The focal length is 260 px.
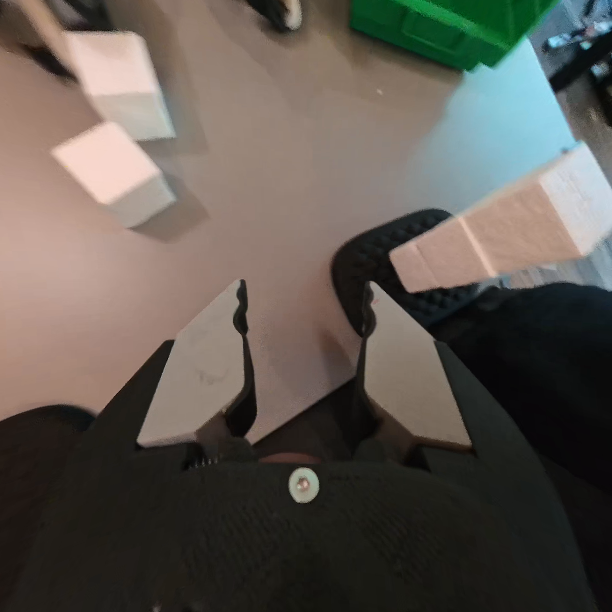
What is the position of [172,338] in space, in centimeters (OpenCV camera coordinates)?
(-12.4, 3.0, 23.9)

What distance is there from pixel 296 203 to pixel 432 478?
0.275 metres

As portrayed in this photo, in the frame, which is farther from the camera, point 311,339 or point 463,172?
point 463,172

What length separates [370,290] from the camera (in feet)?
0.399

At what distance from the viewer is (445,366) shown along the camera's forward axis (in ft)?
0.264

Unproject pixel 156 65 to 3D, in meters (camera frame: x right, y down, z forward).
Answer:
(-0.148, -0.238, 0.254)

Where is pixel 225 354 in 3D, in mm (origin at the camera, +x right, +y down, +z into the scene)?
(-27, 16, 85)

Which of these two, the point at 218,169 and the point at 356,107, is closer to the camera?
the point at 218,169

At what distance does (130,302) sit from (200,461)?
21.8cm

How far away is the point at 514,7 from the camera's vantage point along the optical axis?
0.311m

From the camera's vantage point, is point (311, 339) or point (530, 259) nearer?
point (530, 259)

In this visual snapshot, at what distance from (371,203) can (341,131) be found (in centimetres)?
9.1

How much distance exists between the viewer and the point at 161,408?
0.068 meters

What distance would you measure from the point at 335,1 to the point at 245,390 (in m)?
0.467

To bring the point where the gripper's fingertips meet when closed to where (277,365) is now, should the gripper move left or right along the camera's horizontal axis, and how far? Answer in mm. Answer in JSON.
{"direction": "left", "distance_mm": 29}

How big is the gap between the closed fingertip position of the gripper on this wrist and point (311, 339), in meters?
0.131

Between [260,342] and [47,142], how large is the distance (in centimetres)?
25.7

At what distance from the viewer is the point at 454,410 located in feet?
0.222

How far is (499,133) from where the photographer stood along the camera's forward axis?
368 millimetres

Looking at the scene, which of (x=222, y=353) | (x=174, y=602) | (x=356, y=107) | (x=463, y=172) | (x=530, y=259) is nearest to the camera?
(x=174, y=602)

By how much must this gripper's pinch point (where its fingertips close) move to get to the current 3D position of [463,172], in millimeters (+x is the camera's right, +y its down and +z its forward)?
(211, -164, 192)

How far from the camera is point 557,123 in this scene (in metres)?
0.401

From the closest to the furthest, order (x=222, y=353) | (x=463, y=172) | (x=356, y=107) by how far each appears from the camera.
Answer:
(x=222, y=353)
(x=356, y=107)
(x=463, y=172)

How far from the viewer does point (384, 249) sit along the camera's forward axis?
11.11 inches

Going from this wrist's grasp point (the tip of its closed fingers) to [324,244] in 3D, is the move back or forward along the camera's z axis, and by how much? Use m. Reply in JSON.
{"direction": "forward", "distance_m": 0.134}

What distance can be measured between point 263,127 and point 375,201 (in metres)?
0.149

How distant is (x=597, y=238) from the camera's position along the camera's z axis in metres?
0.143
